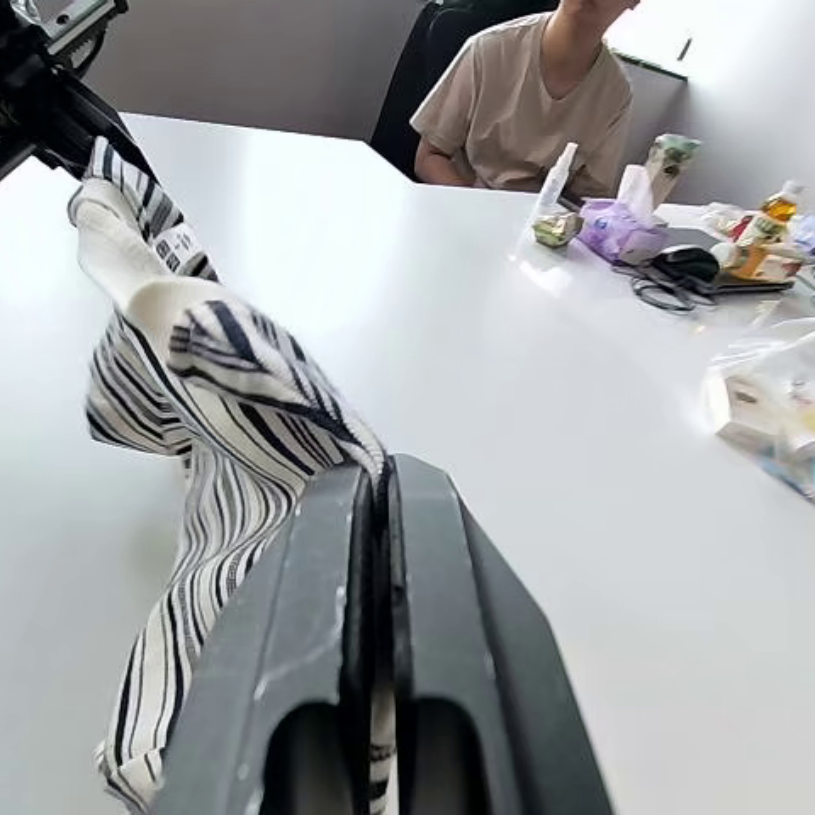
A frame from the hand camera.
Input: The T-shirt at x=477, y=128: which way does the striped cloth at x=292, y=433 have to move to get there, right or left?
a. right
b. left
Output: a
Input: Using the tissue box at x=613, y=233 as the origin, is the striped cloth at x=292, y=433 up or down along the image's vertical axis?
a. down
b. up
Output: a
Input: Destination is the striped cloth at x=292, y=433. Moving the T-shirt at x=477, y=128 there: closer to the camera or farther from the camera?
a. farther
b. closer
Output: b
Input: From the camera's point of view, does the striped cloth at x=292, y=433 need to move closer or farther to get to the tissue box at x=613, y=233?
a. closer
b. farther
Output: b
